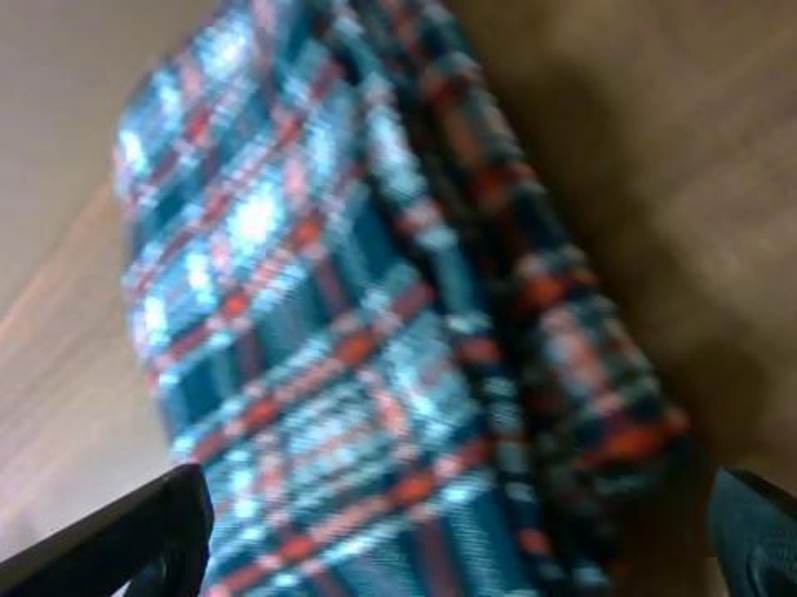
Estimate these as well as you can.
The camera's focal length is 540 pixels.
the plaid cloth at (417, 408) forward offset from the fingertips along the gripper's pointing direction	31 mm
TCP lateral offset to the plaid cloth at (417, 408)	13 mm to the left
